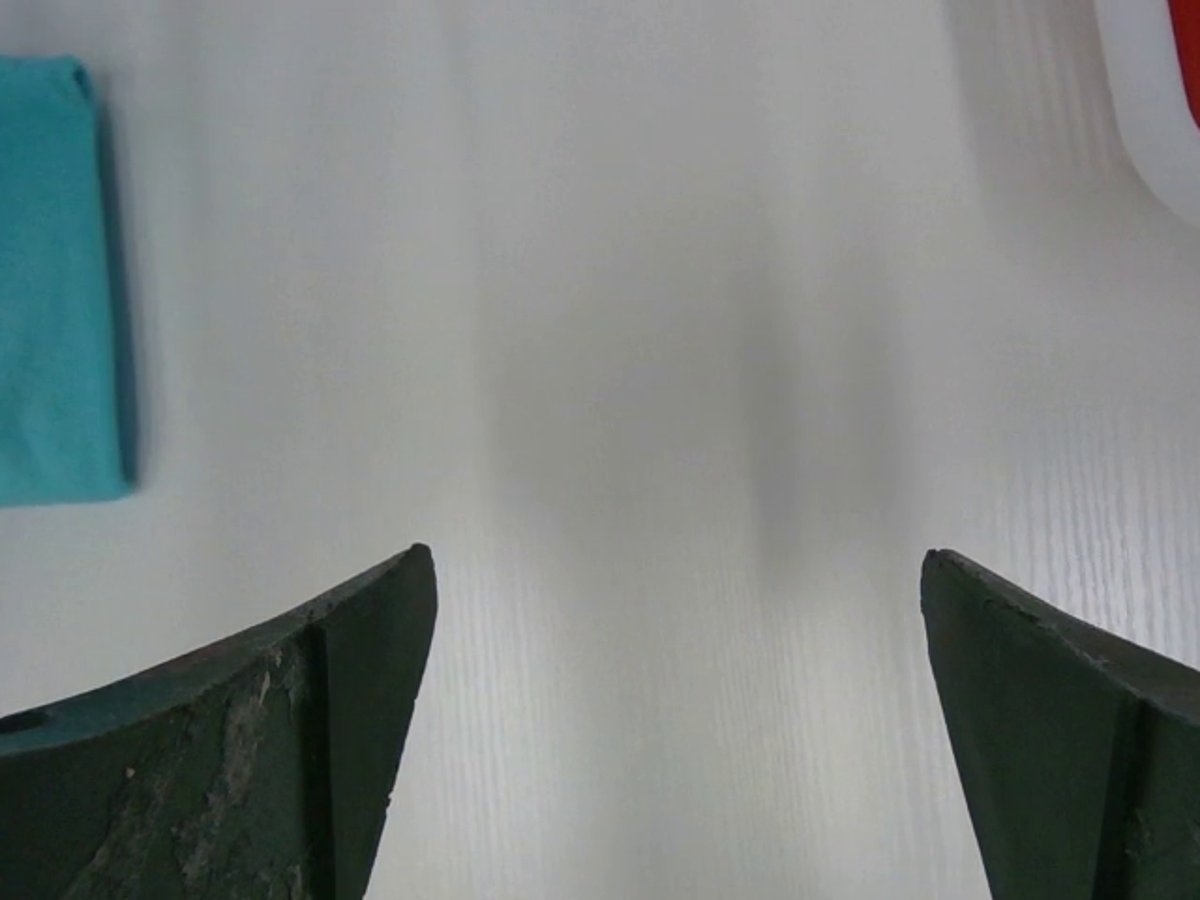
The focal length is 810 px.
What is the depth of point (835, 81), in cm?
29.6
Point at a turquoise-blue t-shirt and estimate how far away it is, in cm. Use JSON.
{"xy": [10, 364], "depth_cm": 37.4}
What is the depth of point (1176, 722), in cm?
7.4
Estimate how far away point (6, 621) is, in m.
0.391
